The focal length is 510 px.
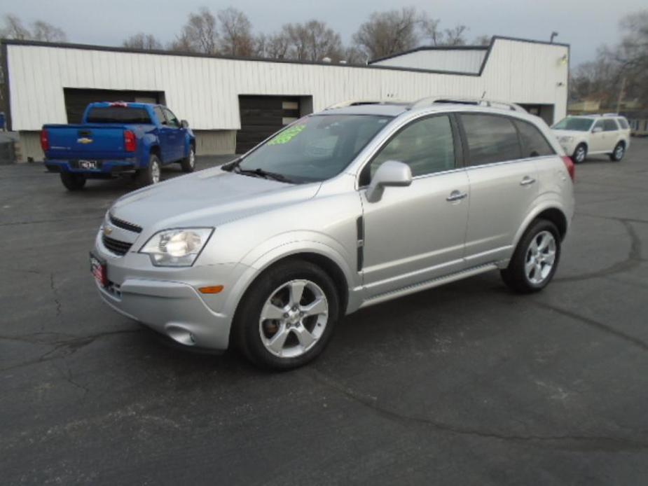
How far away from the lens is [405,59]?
1357 inches

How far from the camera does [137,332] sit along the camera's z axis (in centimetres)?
393

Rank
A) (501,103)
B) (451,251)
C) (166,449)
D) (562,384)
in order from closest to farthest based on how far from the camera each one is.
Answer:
(166,449), (562,384), (451,251), (501,103)

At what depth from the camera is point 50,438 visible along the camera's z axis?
2.67 meters

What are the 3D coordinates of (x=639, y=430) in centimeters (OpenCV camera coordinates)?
(172, 102, 277)

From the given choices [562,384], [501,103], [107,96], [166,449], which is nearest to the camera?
[166,449]

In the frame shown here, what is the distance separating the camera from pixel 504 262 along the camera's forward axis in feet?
15.1

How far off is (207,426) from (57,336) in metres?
1.80

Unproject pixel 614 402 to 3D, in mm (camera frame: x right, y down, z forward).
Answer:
(1744, 956, 3047)

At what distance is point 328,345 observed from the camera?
367 cm

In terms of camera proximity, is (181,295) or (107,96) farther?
(107,96)

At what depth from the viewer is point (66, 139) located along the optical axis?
977cm

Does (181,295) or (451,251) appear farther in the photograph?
(451,251)

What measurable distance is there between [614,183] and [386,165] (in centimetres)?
1287

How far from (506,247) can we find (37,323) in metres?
4.01

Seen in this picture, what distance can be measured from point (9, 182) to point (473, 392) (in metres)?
13.2

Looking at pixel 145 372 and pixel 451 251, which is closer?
pixel 145 372

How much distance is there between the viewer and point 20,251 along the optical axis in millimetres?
6367

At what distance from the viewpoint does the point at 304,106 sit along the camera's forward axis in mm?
22953

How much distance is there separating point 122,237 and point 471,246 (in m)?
2.71

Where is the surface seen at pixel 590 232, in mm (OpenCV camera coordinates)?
(4045, -165, 7719)

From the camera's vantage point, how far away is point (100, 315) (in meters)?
4.27

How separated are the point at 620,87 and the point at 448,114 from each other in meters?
68.8
